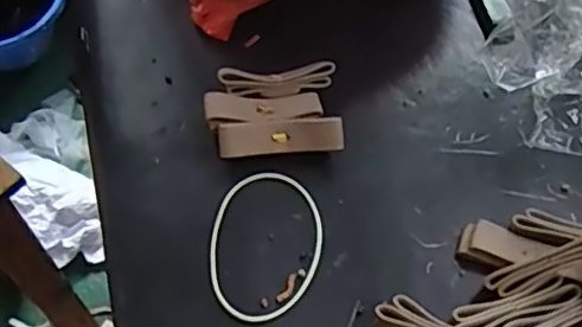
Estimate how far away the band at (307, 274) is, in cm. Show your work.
Opposite edges: (263, 172), (263, 323)
True size ≈ 7.7 cm
Apparent size = 323 - 172 = 151 px
Focal length ≈ 690 px
Distance from the camera = focal length * true size / apparent size = 690 * 7.7 / 151 = 35.2 cm
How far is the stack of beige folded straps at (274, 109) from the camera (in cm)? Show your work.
Opposite edges: (209, 128), (341, 118)
True size ≈ 7.5 cm
Apparent size = sqrt((341 - 209)^2 + (128 - 118)^2) = 132 px
Distance from the camera = focal length * true size / apparent size = 690 * 7.5 / 132 = 39.2 cm
